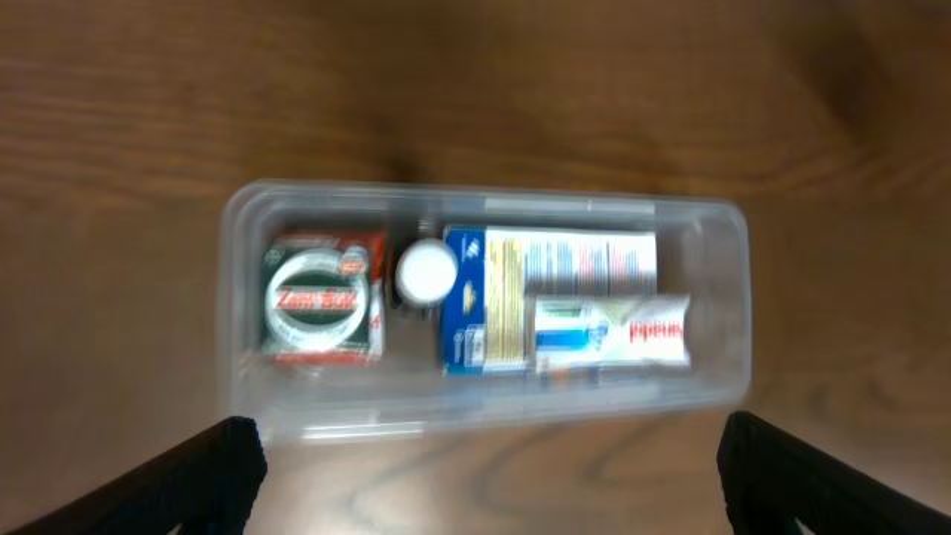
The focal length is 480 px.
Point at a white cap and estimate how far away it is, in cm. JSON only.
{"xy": [427, 268], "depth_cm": 26.6}
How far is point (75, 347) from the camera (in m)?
0.31
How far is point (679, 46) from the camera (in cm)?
42.8
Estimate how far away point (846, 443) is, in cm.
46.0
